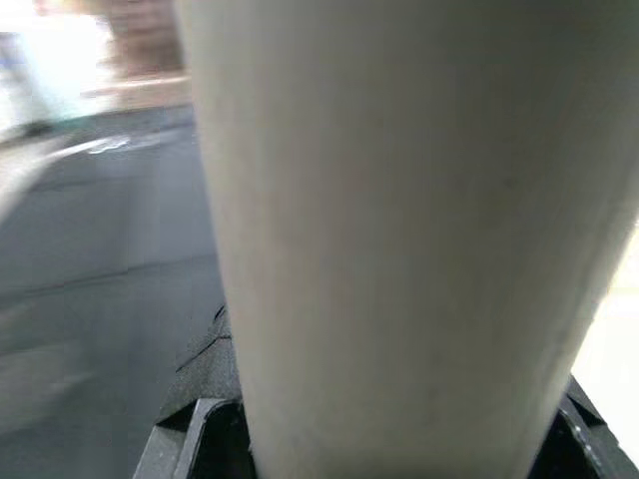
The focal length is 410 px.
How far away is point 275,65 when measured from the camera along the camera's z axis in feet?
0.134

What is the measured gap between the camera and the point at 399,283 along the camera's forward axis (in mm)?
48

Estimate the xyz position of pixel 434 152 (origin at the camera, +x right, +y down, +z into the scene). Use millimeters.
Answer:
(12, -8, 41)

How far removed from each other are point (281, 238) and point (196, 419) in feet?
0.108

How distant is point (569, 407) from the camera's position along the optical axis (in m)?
0.065

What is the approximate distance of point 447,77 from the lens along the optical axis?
38 millimetres

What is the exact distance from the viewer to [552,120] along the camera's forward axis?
0.132 ft

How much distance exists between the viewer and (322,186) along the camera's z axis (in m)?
0.045

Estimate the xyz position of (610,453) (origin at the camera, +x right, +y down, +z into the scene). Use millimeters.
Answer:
(42, 32, 60)

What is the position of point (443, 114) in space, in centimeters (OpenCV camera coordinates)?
(1.2, -1.2, 4.0)

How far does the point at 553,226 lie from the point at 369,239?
0.067 ft

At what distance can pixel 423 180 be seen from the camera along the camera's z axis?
43 millimetres

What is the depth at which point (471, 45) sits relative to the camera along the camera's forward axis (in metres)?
0.037

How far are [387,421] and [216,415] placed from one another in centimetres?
2.6

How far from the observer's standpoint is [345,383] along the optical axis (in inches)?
2.20

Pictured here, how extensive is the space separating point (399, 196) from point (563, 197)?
1.8 cm

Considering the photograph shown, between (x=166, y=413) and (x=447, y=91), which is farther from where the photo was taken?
(x=166, y=413)

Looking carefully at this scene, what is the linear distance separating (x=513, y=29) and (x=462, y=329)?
0.033m

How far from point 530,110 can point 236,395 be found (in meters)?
0.056
